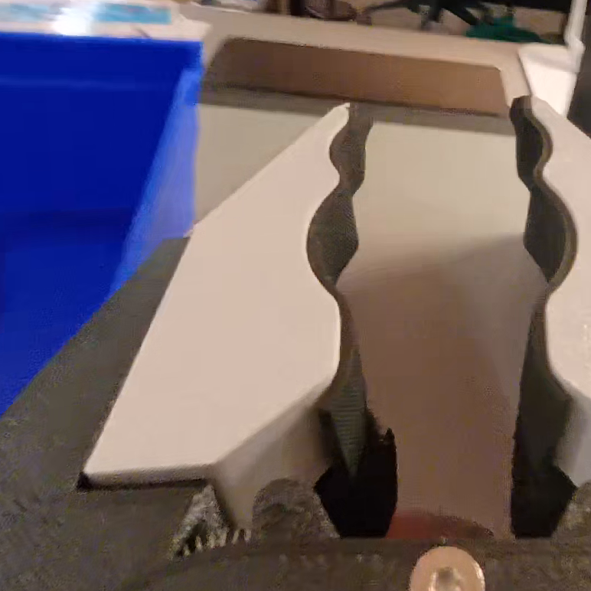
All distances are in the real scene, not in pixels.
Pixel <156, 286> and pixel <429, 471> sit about 0.198 metres from each other.
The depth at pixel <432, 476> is 0.261 metres.
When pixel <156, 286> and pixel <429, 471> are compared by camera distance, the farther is pixel <429, 471>.
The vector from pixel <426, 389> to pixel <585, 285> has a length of 0.216 metres.
